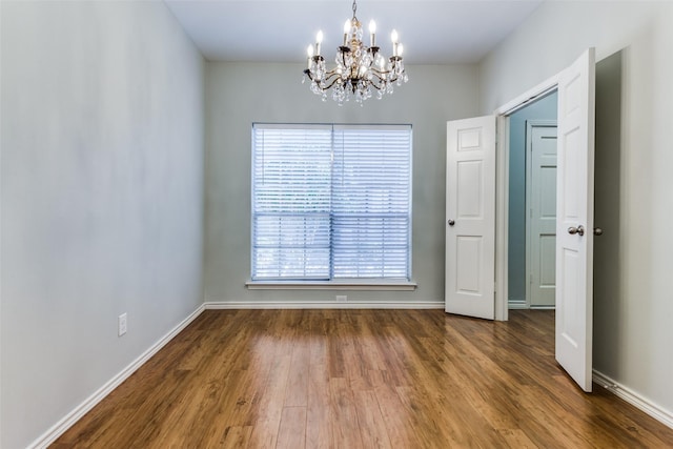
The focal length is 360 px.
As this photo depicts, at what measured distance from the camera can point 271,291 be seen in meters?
4.07

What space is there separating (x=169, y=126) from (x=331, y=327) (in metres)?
2.27

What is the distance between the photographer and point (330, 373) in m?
2.36

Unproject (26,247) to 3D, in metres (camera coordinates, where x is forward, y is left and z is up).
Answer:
(1.52, 1.31, -0.10)

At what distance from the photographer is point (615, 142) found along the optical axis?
220 cm

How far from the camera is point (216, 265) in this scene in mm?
4059

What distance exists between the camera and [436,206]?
13.5ft

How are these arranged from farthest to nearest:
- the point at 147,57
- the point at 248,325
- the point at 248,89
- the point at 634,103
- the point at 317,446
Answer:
the point at 248,89, the point at 248,325, the point at 147,57, the point at 634,103, the point at 317,446

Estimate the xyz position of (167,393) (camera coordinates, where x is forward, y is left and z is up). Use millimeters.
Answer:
(2096, 984, -987)

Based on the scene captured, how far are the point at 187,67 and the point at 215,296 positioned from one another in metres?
2.39

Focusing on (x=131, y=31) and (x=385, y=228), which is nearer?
(x=131, y=31)

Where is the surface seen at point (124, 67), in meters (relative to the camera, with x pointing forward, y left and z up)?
(2.30, 1.36, 1.00)

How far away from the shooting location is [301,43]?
355cm

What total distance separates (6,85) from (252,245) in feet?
9.20

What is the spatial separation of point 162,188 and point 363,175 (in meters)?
2.13

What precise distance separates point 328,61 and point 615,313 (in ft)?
11.2

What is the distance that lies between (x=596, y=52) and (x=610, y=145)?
65 centimetres

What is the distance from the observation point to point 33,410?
1561 mm

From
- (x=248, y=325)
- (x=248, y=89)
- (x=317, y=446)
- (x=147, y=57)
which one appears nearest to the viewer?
(x=317, y=446)

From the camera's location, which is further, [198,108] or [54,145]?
[198,108]

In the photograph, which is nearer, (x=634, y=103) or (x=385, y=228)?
(x=634, y=103)

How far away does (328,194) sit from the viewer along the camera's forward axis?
4.11 metres

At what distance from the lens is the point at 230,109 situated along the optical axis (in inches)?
159
